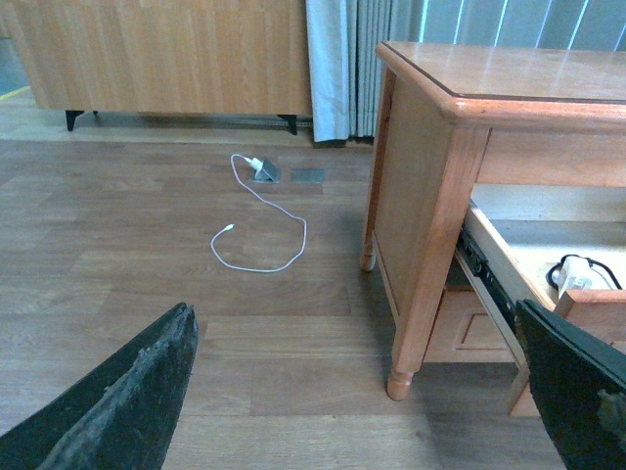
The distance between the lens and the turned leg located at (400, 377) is 63cm.
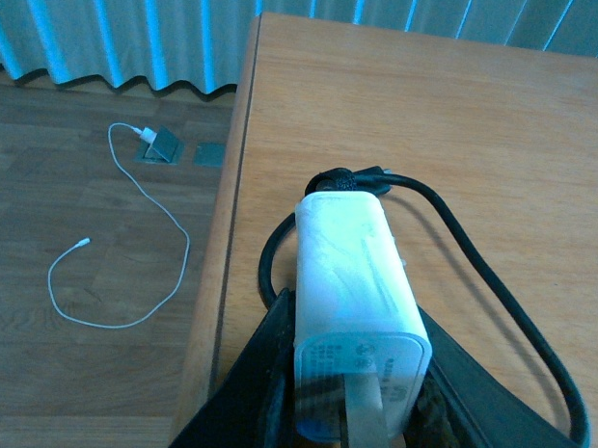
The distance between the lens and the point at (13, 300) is 70cm.
